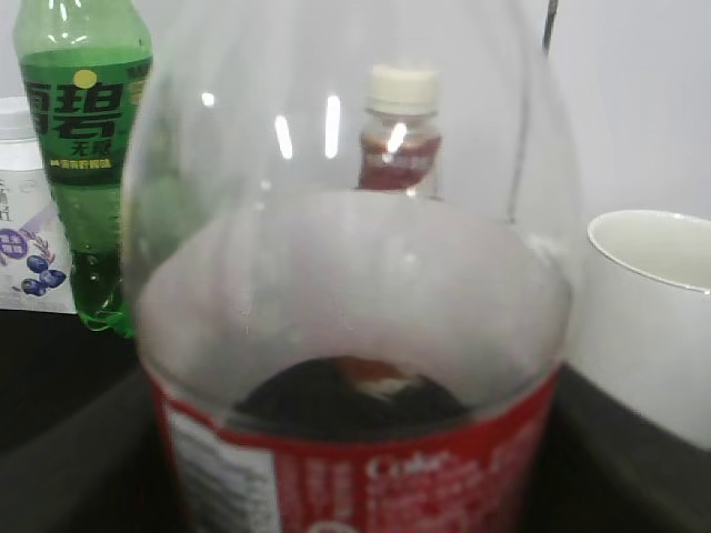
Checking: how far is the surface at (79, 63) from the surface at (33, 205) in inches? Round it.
Best guess: 4 inches.
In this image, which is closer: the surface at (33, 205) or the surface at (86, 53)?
The surface at (86, 53) is the nearer one.
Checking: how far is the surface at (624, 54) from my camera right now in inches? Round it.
I'd say 15 inches.
